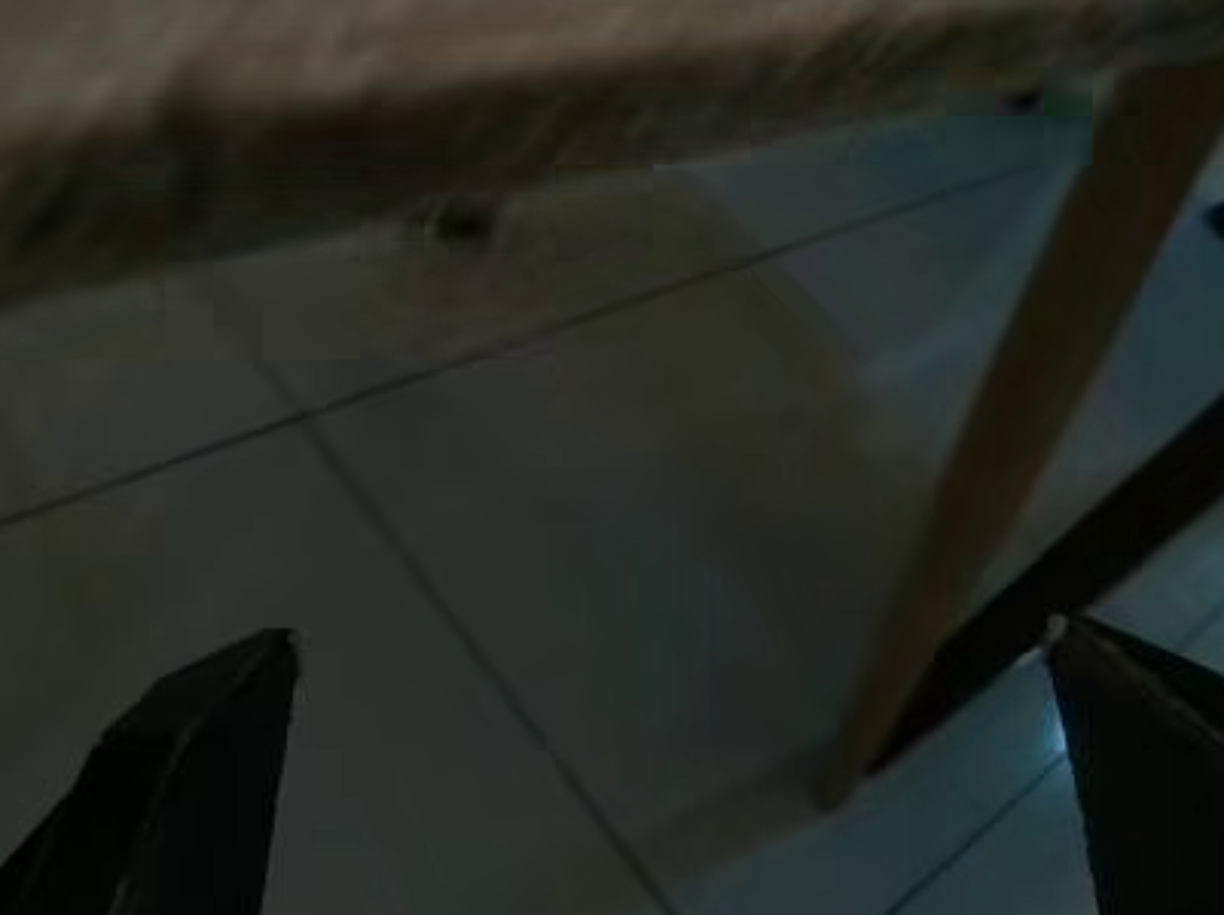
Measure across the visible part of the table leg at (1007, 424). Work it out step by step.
True size ~ 4.6 cm
Opposite edges: (972, 407), (1054, 448)
Size in pixels = sqrt((1054 - 972)**2 + (448 - 407)**2) = 92 px
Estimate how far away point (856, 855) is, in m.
0.95
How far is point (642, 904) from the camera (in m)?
0.86
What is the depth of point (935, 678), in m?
0.88
